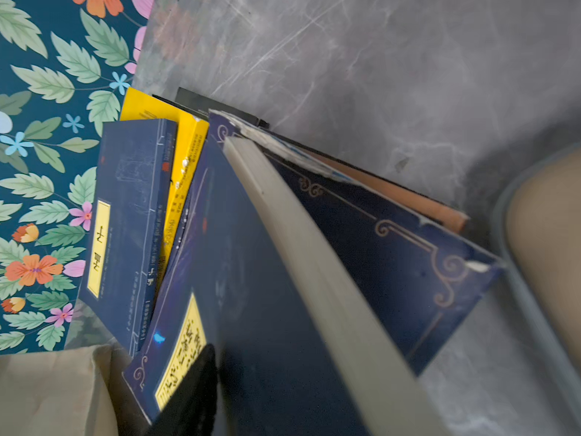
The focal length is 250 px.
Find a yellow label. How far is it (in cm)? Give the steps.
Position in the image: (103, 206)
Edge pixels: (92, 293), (104, 202)
Span in the image = sqrt((104 - 92)**2 + (293 - 202)**2) = 92 px
Physical span ~ 9.2 cm
Depth = focal length * physical span / span in the image = 250 * 9.2 / 92 = 25.0 cm
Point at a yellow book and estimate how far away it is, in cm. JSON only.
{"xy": [142, 106], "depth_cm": 23.2}
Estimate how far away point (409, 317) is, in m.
0.090
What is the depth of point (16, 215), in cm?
41.9
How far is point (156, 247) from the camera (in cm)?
20.1
